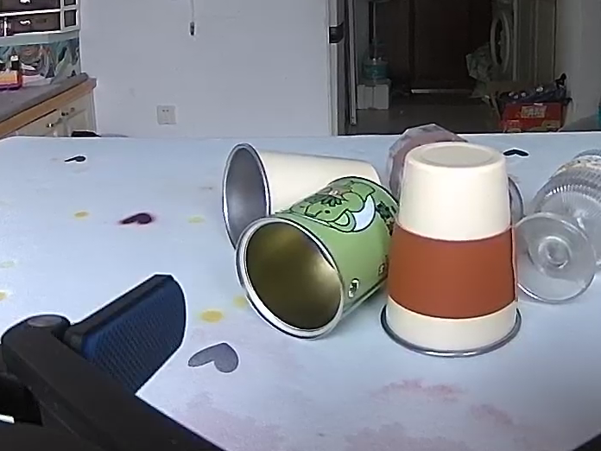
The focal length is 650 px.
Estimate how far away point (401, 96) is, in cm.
456.7
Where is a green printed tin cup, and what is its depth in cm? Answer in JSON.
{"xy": [344, 258], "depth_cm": 33.8}
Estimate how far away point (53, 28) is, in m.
2.41
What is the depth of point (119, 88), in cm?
265.1
